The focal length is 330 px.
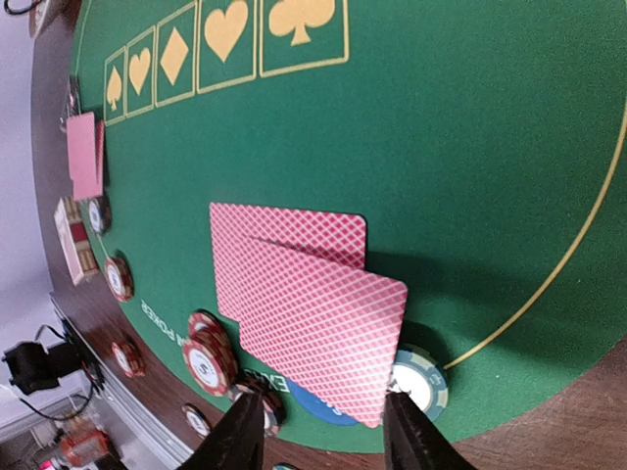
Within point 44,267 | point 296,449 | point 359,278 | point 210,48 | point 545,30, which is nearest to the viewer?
point 545,30

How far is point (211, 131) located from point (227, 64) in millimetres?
35

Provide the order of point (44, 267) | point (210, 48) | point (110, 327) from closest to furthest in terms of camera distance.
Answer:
point (210, 48)
point (110, 327)
point (44, 267)

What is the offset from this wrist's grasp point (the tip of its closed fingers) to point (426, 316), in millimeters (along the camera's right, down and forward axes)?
(38, -24, 22)

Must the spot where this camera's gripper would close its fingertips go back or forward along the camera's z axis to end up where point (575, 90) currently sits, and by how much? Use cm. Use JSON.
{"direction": "back", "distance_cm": 2.1}

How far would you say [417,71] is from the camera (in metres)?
0.097

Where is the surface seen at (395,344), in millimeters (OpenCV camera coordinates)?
(27, 39, 109)

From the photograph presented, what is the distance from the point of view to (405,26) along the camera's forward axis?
0.310 ft

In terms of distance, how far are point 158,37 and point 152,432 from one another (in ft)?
1.500

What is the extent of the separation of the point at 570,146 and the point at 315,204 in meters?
0.094

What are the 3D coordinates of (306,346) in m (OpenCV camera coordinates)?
(-0.005, 0.048, 0.136)

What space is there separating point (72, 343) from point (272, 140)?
0.604 metres

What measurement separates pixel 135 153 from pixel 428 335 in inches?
8.32

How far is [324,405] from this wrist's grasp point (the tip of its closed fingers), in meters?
0.065

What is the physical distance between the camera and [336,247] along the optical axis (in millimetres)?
128

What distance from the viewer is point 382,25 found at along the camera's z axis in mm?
98

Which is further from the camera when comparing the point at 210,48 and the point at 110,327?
the point at 110,327

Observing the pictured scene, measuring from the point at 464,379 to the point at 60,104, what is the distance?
19.18 inches

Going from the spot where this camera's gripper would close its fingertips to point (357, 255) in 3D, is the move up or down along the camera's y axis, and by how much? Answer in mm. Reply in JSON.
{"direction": "up", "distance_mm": 46}

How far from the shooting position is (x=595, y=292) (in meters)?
0.079

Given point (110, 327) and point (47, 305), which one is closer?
point (110, 327)

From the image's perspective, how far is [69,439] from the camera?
620 mm

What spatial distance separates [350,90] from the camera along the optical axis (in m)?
0.111

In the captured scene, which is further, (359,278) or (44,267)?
(44,267)

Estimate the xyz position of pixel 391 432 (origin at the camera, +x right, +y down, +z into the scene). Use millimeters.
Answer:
(22, 59, 85)

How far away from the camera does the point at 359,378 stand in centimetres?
11.9

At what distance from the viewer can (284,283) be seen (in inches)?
5.54
